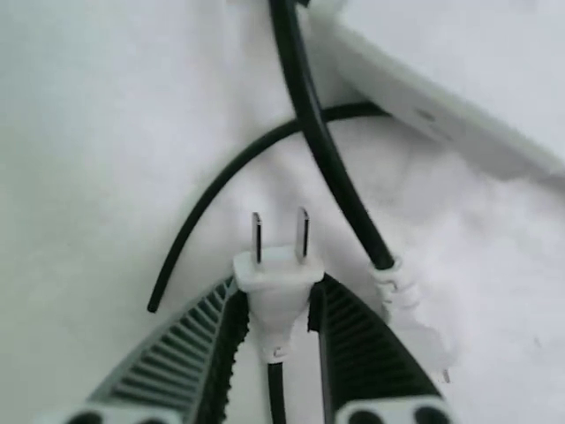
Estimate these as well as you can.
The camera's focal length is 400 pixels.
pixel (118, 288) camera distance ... 130 millimeters
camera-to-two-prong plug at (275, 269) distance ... 109 millimeters
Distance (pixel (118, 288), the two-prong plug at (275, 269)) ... 56 millimeters
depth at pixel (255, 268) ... 109 millimeters
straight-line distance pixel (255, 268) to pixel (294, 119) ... 41 millimeters
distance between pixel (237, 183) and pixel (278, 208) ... 14 millimeters
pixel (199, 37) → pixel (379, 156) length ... 55 millimeters
